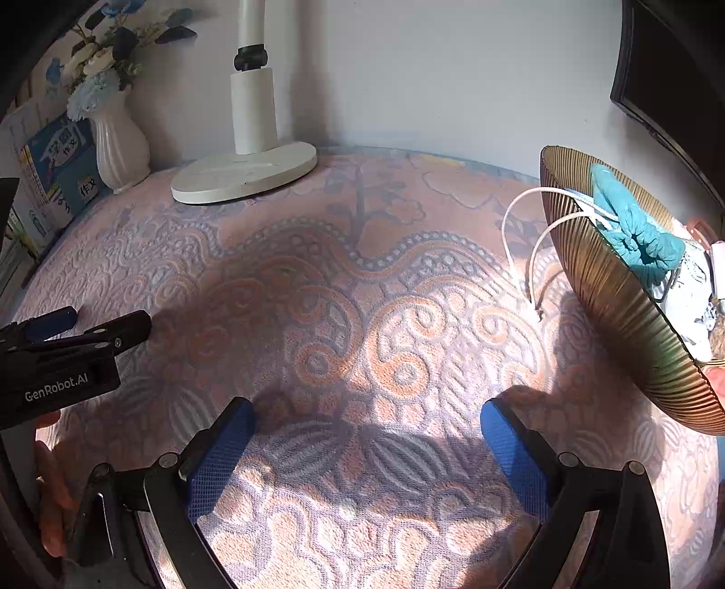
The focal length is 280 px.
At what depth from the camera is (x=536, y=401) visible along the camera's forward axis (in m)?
0.12

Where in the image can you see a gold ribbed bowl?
(607, 290)

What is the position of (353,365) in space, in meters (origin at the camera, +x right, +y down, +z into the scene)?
(-0.006, 0.021, 0.127)

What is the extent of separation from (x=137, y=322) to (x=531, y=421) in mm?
216

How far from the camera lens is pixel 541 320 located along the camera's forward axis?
0.14 m

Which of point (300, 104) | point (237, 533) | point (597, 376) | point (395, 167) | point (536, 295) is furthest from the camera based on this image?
point (300, 104)

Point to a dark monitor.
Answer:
(671, 91)

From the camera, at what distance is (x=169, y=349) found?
12.7 centimetres

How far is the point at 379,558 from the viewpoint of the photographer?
79 mm

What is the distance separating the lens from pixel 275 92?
250mm

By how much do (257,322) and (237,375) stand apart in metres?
0.03

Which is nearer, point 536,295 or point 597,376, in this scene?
point 597,376

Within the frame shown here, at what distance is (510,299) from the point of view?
15.3cm

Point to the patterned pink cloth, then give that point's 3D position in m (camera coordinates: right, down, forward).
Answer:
(363, 290), at (-0.001, -0.017, 0.153)

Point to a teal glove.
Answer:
(635, 231)

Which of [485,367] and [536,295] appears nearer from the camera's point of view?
[485,367]

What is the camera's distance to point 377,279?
0.16 meters

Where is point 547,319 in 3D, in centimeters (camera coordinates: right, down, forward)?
(11.0, -0.1, 14.4)

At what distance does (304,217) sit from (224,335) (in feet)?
0.34

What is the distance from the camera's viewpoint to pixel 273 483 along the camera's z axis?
9.5cm

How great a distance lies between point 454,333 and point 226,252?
0.15 meters
